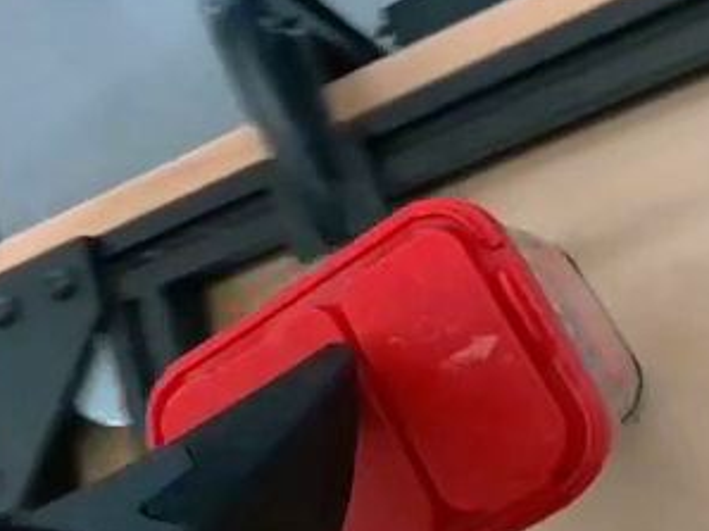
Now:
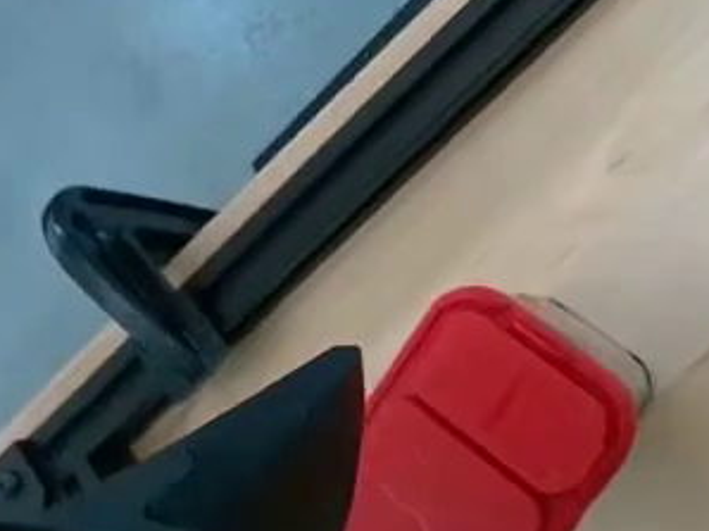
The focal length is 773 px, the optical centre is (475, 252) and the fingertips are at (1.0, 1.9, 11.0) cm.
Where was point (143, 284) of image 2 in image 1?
[302, 97]
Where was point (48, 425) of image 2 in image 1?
[129, 229]
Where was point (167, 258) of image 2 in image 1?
[328, 79]
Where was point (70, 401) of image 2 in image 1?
[164, 209]
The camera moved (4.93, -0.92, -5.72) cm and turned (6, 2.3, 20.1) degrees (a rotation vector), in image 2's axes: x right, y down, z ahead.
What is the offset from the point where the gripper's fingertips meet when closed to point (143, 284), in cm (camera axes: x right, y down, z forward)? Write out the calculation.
Match in image 1: (302, 97)
Lens distortion: small
Corrected for the turn = (302, 97) rotated by (-6, -2.3, -20.1) degrees = (243, 251)
Shift in x = 243 - 143 = 100 px
Pixels from centre = 243 - 475 = -232 px
Depth = (focal length · move right - pixels from centre · move ahead) / shift = (773 · 4.93 - (-232) · (-5.72)) / 100 = (3810.89 - 1327.04) / 100 = 2483.85 / 100 = 24.8 cm
Right of the camera = (x - centre x) · depth / focal length = (143 - 475) · 24.8 / 773 = -10.7 cm
Down from the camera = (y - centre y) · depth / focal length = (284 - 252) · 24.8 / 773 = 1.0 cm
Offset = (right, down, depth) - fingertips = (-10.7, 1.0, 24.8) - (1.0, 1.9, 11.0) = (-11.7, -0.9, 13.8) cm
Would closing now pinch that exact spot? no
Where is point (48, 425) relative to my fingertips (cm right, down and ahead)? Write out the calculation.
Match in image 1: (129, 229)
Lens distortion: small
Corrected for the turn = (129, 229) rotated by (-6, -2.3, -20.1) degrees = (116, 438)
Shift in x = 116 - 48 = 68 px
Pixels from centre = 116 - 475 = -359 px
Depth = (focal length · move right - pixels from centre · move ahead) / shift = (773 · 4.93 - (-359) · (-5.72)) / 68 = (3810.89 - 2053.48) / 68 = 1757.41 / 68 = 25.8 cm
Right of the camera ≈ -14.4 cm
Down from the camera ≈ 5.8 cm
Offset = (right, down, depth) - fingertips = (-14.4, 5.8, 25.8) - (1.0, 1.9, 11.0) = (-15.4, 3.9, 14.8) cm
Would closing now pinch that exact spot? no
